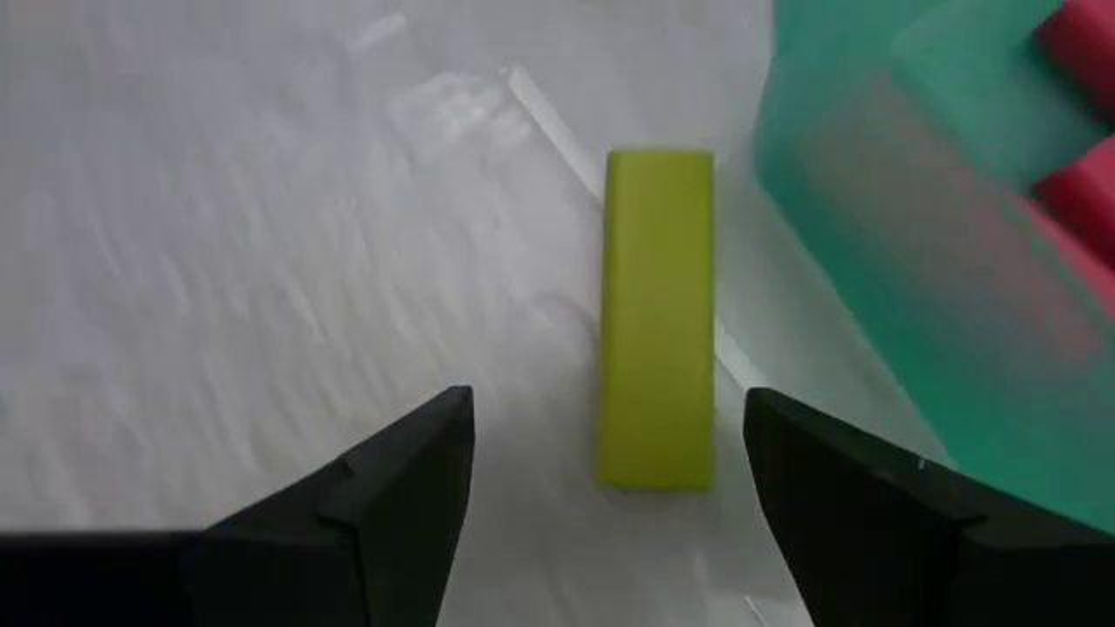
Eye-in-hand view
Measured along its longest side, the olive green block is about 3.0 in.
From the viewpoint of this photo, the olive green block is 5.0 in away.
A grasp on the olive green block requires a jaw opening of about 0.9 in.
